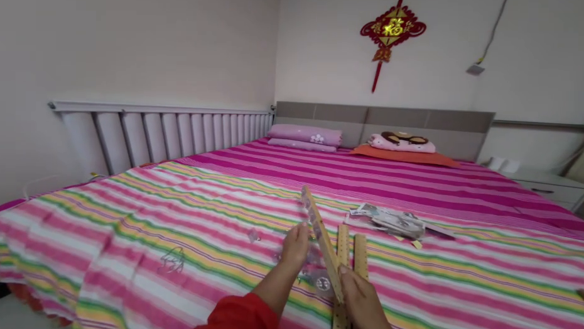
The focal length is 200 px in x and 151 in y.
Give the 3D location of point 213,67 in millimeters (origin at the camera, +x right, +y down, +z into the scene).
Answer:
(-664, -1076, 1604)

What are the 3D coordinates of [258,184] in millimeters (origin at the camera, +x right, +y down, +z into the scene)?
(-163, 124, 947)

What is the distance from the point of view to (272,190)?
0.90 m

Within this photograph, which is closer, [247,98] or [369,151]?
[369,151]

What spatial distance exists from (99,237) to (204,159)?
0.82 meters

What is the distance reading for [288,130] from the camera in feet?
6.10

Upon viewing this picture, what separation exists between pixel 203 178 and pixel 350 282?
0.84 meters

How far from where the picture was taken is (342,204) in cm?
81.2

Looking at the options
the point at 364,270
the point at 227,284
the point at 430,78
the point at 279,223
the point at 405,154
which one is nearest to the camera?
the point at 227,284

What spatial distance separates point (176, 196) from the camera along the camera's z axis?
0.77 metres

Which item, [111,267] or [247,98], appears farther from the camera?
[247,98]

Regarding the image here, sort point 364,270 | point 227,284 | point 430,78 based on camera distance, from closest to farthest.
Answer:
point 227,284, point 364,270, point 430,78

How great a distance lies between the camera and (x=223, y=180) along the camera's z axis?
0.96 m

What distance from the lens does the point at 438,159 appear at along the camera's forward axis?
1.56 m

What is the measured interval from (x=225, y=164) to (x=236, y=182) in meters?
0.35

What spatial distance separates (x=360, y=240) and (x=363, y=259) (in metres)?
0.09

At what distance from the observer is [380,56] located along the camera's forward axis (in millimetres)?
1857

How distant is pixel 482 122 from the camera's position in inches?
75.36

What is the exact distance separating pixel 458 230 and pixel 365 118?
65.48 inches

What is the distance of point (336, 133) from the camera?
5.905ft

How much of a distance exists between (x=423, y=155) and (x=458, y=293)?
141.5cm

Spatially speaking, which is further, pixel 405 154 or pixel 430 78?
pixel 430 78

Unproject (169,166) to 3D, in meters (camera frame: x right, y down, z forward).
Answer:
(-0.653, 0.014, 1.038)
